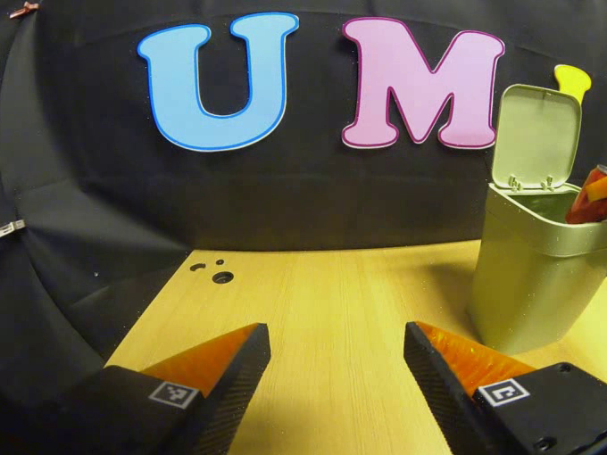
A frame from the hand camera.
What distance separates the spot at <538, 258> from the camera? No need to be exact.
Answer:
26 centimeters
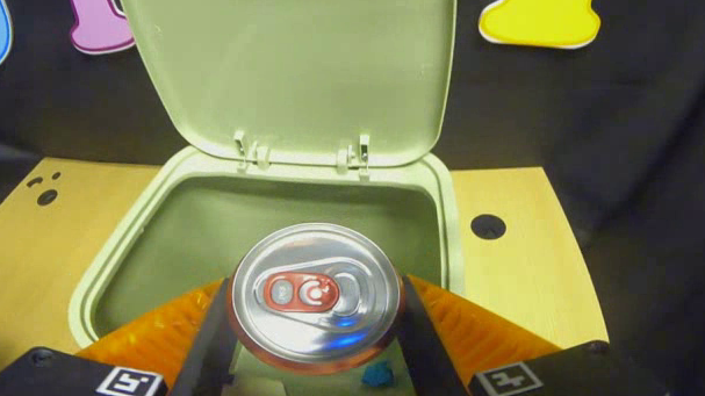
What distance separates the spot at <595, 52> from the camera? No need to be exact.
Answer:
35 centimeters
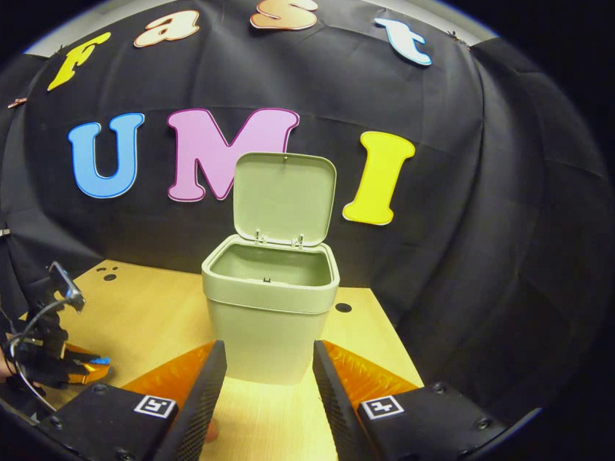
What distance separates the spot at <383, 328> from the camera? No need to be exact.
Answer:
58 centimeters
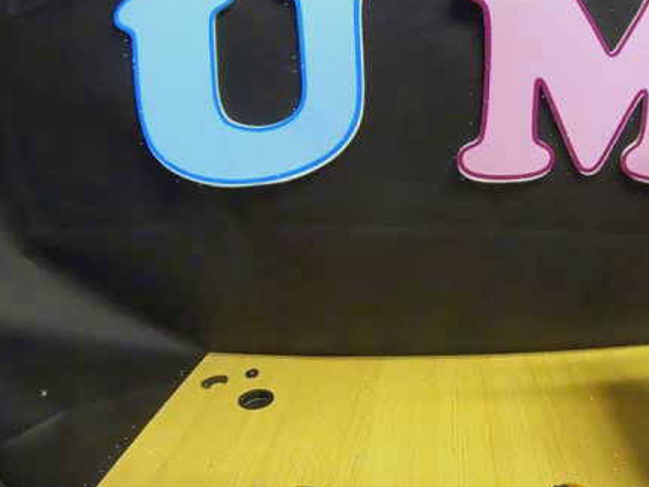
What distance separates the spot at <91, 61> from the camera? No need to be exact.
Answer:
52 centimeters
